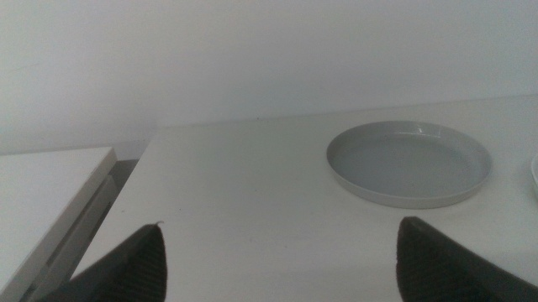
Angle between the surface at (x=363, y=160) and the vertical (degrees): 89
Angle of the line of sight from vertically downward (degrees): 61
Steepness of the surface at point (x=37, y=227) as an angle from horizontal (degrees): 2
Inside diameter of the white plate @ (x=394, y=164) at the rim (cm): 18.4
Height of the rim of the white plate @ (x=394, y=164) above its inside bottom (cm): 1.7
